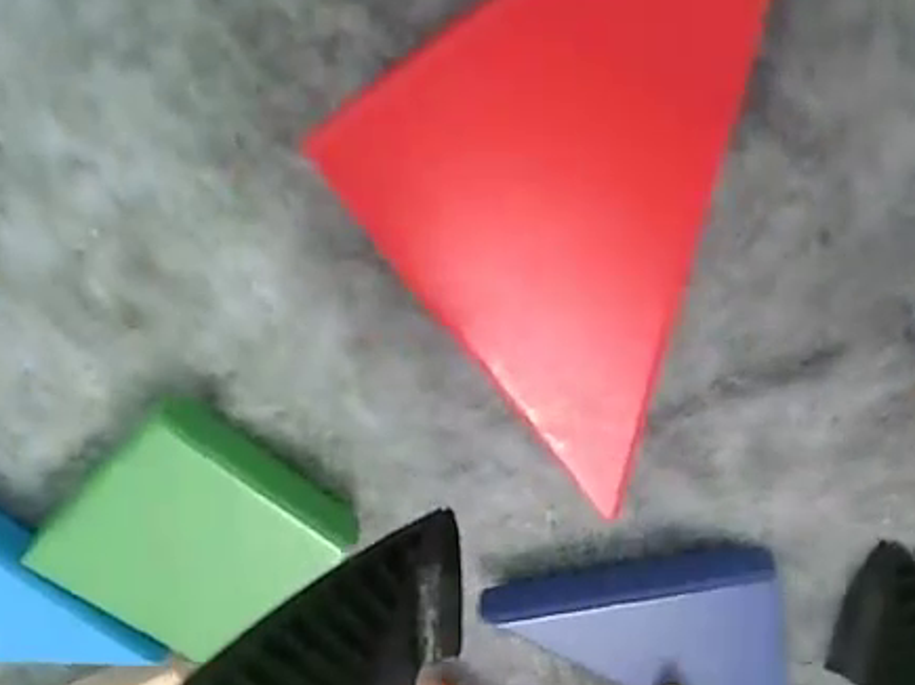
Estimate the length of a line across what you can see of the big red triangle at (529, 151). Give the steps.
Physical size: about 4.5 cm
Opposite edges: (353, 99), (710, 205)
Size in the image = sqrt((710 - 353)^2 + (205 - 99)^2) = 372 px
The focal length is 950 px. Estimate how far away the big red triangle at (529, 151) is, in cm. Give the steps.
Distance = focal length * physical size / size in the image = 950 * 4.5 / 372 = 11.5 cm
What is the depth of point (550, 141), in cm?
11.2
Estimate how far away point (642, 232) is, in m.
0.12
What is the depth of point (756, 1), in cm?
10.4
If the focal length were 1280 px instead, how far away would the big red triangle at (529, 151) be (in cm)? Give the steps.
Distance = focal length * physical size / size in the image = 1280 * 4.5 / 372 = 15.5 cm
